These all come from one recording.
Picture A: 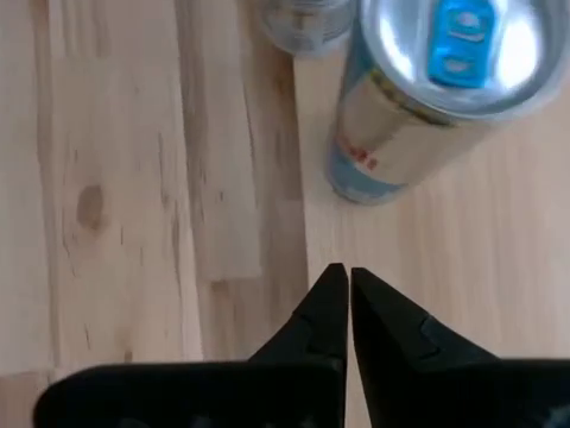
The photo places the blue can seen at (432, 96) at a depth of nine centimetres.
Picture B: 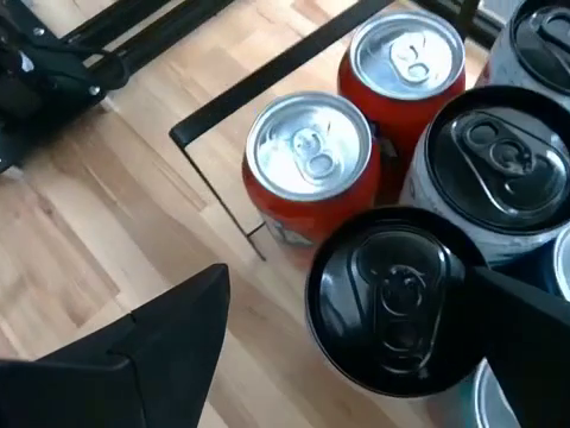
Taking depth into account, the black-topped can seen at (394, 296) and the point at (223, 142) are twenty-nine centimetres apart.
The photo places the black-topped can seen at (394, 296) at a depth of eleven centimetres.
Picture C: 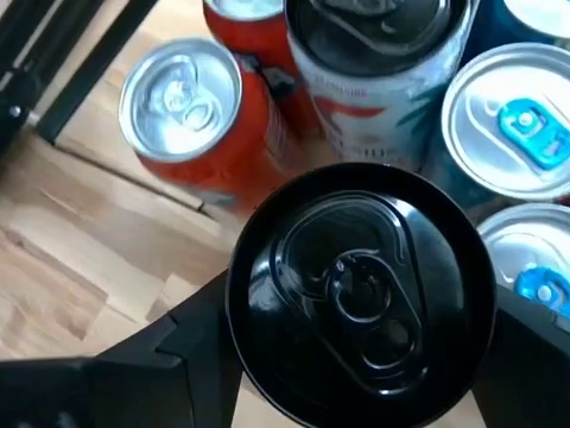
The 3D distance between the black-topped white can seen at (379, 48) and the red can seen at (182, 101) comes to nine centimetres.
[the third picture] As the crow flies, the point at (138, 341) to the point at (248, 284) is three centimetres.
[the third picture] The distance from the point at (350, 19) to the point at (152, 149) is nine centimetres.
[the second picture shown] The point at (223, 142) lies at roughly thirty-seven centimetres from the camera.
